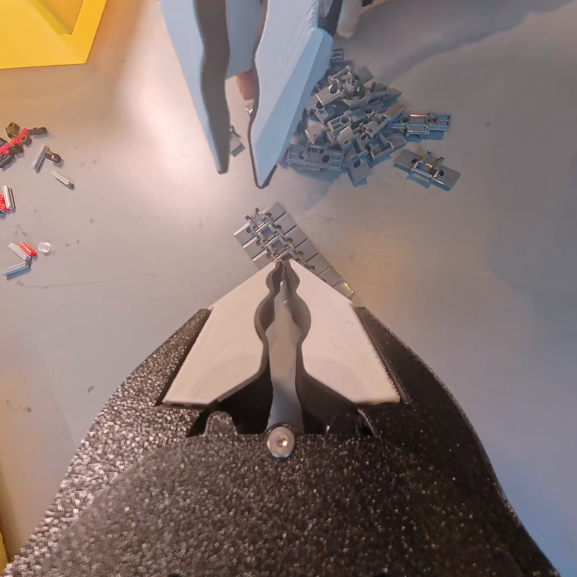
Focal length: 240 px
Input: Give me the direct distance from pixel column 393, row 389 to pixel column 216, row 24.
1. 22.7cm 2. 15.2cm
Output: 2
Input: Straight-line distance, pixel column 532, row 197 to pixel column 515, row 10?
1. 9.0cm 2. 5.9cm 3. 13.8cm
Output: 3
Input: i need the depth for pixel column 216, row 24
1. 14.2cm 2. 10.0cm
Output: 2
Input: does pixel column 109, row 505 exceed 2cm in distance from the camera
1. Yes 2. No
Output: 1
Input: For my depth test, please say which of pixel column 241, row 214 and pixel column 393, row 389 is the farther object.
1. pixel column 241, row 214 2. pixel column 393, row 389
Output: 1
Input: Which of pixel column 532, row 197 and pixel column 515, row 10 is at the front, depth-wise?
1. pixel column 532, row 197 2. pixel column 515, row 10
Output: 1
Input: Camera distance of pixel column 517, row 440?
1. 7.8cm 2. 12.2cm 3. 5.0cm 4. 19.1cm
Output: 2
